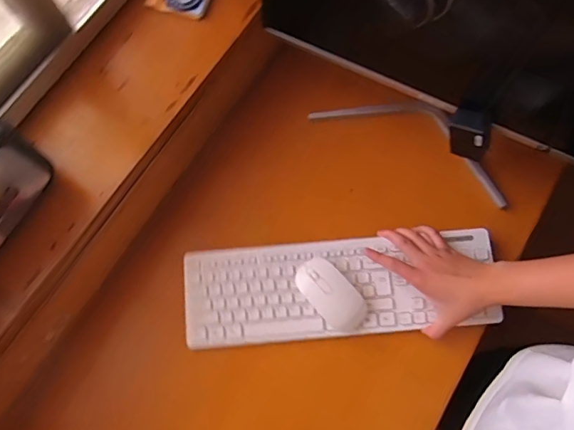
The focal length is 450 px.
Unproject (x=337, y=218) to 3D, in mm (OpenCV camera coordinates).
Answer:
(92, 6, 831)

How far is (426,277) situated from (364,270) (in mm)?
89

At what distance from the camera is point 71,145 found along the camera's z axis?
1.978 feet

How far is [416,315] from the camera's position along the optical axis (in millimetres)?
619

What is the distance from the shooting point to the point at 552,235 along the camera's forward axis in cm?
114.8

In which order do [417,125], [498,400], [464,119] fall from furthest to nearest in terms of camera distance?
[417,125], [464,119], [498,400]

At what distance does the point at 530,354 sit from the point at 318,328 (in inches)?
10.37

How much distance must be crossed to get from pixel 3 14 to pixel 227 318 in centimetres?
46.7

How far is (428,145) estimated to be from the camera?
2.378 feet

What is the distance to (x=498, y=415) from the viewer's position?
479 millimetres

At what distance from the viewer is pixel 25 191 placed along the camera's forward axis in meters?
0.539

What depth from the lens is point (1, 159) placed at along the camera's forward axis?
1.635 ft

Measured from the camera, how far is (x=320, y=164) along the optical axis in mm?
797

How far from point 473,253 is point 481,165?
132 mm

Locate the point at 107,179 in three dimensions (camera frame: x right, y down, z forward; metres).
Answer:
(-0.242, -0.048, 0.610)

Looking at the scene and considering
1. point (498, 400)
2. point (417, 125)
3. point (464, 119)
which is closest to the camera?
point (498, 400)

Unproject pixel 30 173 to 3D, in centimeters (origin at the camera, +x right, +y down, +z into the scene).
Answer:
(-30.2, -4.9, 53.3)

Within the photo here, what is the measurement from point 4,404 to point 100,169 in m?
0.329

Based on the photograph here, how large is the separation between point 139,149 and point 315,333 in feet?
1.149

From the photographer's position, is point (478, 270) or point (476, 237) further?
point (476, 237)

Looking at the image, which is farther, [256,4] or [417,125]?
[417,125]

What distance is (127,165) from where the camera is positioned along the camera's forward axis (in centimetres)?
61.9

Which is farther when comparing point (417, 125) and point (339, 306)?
point (417, 125)
